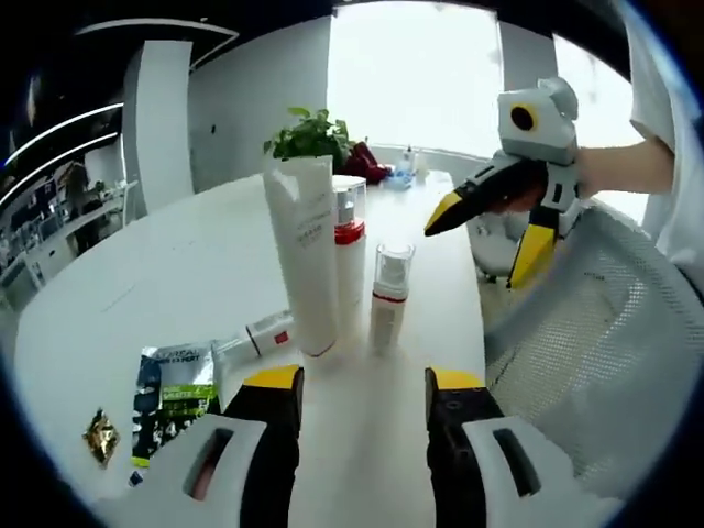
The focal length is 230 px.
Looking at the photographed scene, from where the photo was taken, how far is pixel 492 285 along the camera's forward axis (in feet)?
4.53

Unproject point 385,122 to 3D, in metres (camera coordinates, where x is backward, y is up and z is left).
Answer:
(-2.024, 1.416, -0.291)

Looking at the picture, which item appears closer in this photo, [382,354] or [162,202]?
[382,354]

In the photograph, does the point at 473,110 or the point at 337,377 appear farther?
the point at 473,110

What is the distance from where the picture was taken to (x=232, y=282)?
333 millimetres

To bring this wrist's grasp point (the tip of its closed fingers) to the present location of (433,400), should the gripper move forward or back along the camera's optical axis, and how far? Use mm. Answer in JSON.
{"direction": "back", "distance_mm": 47}

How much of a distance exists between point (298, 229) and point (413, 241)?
377 mm

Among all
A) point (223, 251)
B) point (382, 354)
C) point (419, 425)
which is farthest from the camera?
point (223, 251)

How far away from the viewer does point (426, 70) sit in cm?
161.1

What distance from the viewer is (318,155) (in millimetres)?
825

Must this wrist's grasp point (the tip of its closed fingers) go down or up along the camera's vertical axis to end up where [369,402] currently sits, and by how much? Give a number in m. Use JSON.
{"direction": "down", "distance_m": 0.075}

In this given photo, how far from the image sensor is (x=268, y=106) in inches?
84.47

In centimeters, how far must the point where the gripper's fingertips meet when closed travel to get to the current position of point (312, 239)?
7.3

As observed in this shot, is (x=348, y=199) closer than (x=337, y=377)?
Yes

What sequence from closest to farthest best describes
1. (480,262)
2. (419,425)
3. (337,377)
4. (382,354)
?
(419,425), (337,377), (382,354), (480,262)

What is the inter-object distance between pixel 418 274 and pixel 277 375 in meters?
0.31

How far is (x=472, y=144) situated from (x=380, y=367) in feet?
7.74

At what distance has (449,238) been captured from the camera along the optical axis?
0.50m

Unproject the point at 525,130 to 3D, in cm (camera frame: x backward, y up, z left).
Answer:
(-13.8, 11.7, -14.8)

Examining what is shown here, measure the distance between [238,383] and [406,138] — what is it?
2395 millimetres

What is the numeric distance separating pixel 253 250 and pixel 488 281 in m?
1.51

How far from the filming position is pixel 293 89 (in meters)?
2.00

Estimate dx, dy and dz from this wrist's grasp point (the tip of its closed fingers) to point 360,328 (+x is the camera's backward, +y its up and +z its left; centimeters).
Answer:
(-13.9, -2.5, -0.7)

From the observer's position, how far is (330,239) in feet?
0.53

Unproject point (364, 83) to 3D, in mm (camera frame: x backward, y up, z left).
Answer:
(-1845, 1834, -82)

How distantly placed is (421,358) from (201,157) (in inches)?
150.24

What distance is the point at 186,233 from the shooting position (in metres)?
0.50
